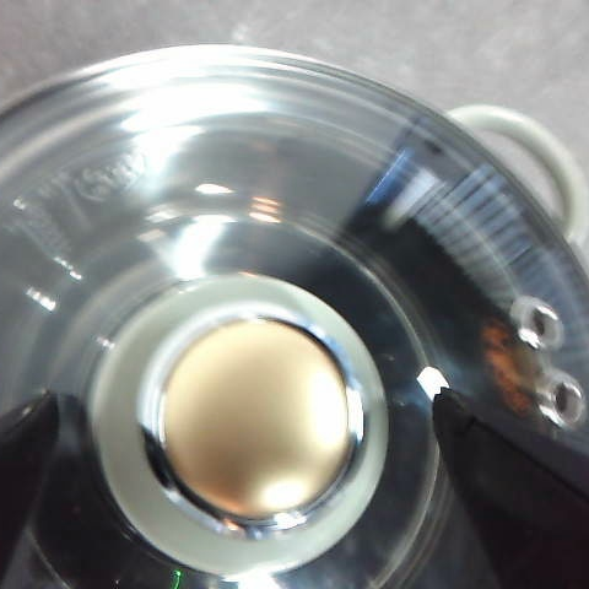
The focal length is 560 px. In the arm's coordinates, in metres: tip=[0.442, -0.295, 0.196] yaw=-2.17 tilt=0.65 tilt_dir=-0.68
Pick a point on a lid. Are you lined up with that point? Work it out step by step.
Lid: at (92, 246)
Spot straight below the gripper: (247, 407)
Offset right in the picture ~ -0.050 m
Offset up in the picture ~ 0.059 m
Picture right, in the arm's axes = (cos(yaw), sin(yaw)) = (cos(-2.17), sin(-2.17)) = (-0.564, -0.826)
Picture up, in the arm's axes = (-sin(yaw), cos(yaw)) = (0.826, -0.564)
Move = offset right * picture right + offset up * picture up = -0.050 * (-0.564, -0.826) + 0.059 * (0.826, -0.564) = (0.077, 0.008) m
Goal = tip + move = (0.442, -0.295) + (0.077, 0.008) = (0.519, -0.287) m
Length of the move = sqrt(0.077**2 + 0.008**2) = 0.077 m
Lined up (within 0.02 m)? 0.077 >= 0.02, so no
